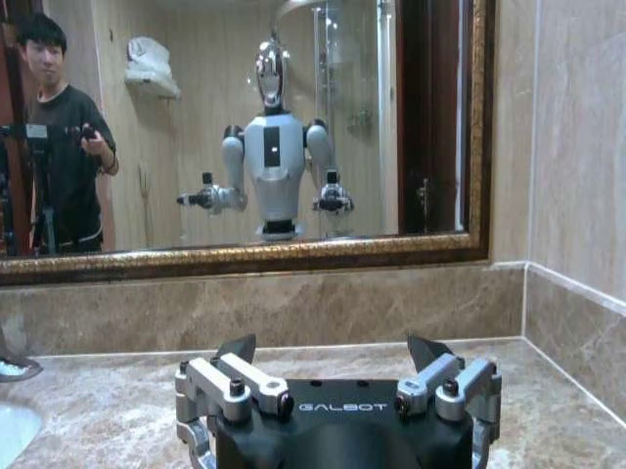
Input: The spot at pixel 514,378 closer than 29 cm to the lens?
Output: No
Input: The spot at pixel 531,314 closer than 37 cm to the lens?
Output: No
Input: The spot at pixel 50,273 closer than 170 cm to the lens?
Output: Yes
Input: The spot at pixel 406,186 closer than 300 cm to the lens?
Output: Yes
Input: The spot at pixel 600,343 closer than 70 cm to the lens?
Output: Yes
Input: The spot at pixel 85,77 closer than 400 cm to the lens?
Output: Yes
